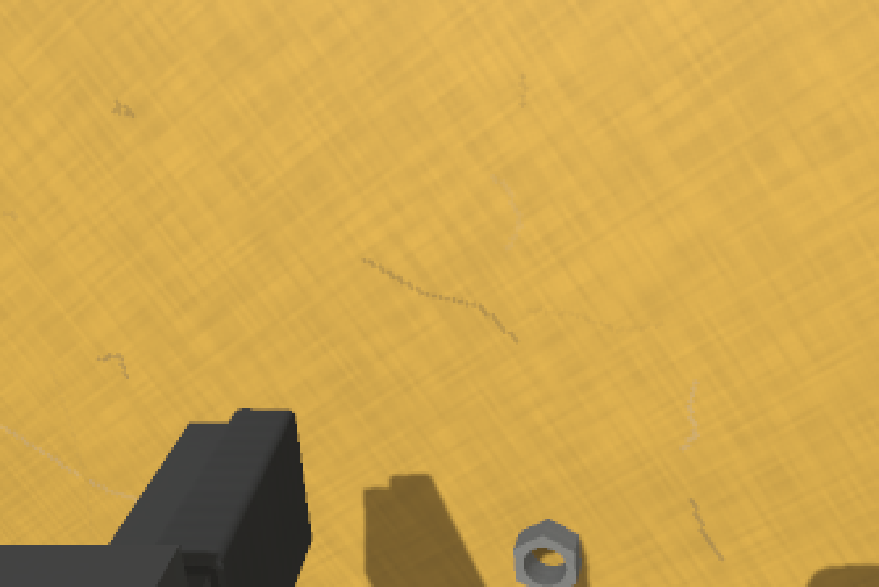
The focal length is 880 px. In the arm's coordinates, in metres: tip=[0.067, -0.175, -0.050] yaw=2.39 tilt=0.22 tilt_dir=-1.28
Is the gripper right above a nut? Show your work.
Nut: pixel (546, 572)
Where the gripper would land: (639, 407)
Offset right in the image ≈ -0.014 m
Offset up in the image ≈ -0.029 m
Image right, in the arm's axes = (cos(yaw), sin(yaw)) = (cos(2.39), sin(2.39)) = (-0.731, 0.683)
Image up, in the arm's axes = (-sin(yaw), cos(yaw)) = (-0.683, -0.731)
Move = offset right × image right + offset up × image up = -0.014 × (-0.731, 0.683) + (-0.029) × (-0.683, -0.731) = (0.030, 0.012) m
New position = tip + move = (0.067, -0.175) + (0.030, 0.012) = (0.097, -0.163) m
Distance to move = √(0.030² + 0.012²) = 0.032 m
Lined up (within 0.02 m)? 0.032 ≥ 0.02, so no
